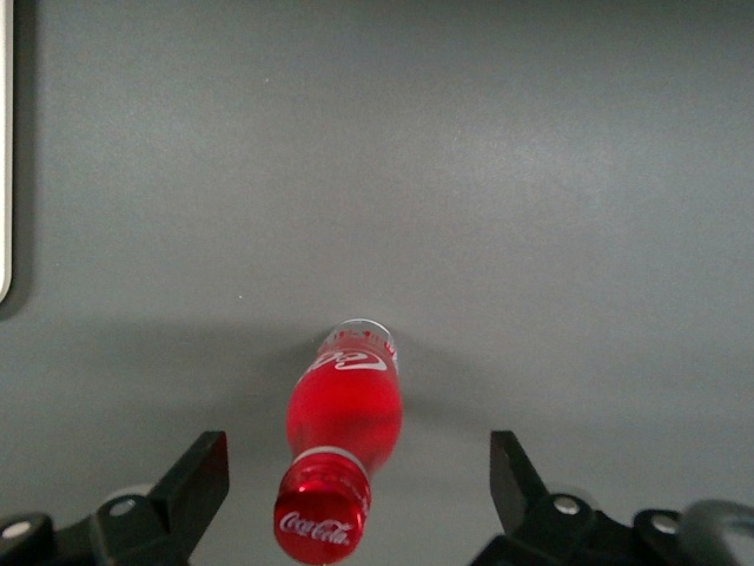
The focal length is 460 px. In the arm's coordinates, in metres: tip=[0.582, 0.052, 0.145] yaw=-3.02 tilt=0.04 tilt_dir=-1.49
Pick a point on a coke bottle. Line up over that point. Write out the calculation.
Coke bottle: at (342, 455)
Going straight down, the gripper lands at: (353, 439)
Offset right in the image ≈ -0.002 m
Offset up in the image ≈ 0.004 m
Image right, in the arm's axes = (cos(yaw), sin(yaw)) = (cos(-3.02), sin(-3.02)) = (-0.993, -0.121)
Image up, in the arm's axes = (-sin(yaw), cos(yaw)) = (0.121, -0.993)
Move = offset right × image right + offset up × image up = -0.002 × (-0.993, -0.121) + 0.004 × (0.121, -0.993) = (0.002, -0.004) m
Goal = tip + move = (0.582, 0.052) + (0.002, -0.004) = (0.584, 0.048) m
Distance to move = √(0.002² + (-0.004)²) = 0.004 m
Lined up before moving (within 0.02 m)? 0.004 < 0.02, so yes
